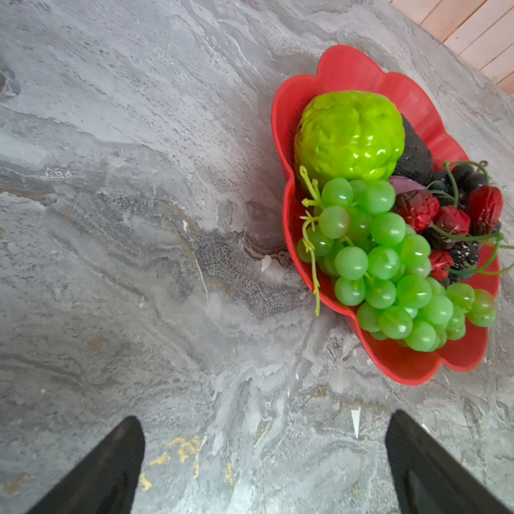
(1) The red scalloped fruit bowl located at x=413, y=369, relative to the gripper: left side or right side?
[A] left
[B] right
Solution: [B]
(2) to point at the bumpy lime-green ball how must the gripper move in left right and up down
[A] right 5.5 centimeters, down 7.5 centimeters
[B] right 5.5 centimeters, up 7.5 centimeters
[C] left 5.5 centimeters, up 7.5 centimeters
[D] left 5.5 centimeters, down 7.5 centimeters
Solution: [B]
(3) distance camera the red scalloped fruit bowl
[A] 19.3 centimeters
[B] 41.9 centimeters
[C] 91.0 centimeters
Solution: [A]
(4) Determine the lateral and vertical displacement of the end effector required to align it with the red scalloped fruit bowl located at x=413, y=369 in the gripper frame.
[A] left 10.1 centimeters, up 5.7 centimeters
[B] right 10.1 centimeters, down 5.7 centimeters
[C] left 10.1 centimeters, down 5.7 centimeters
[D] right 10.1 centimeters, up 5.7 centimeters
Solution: [B]
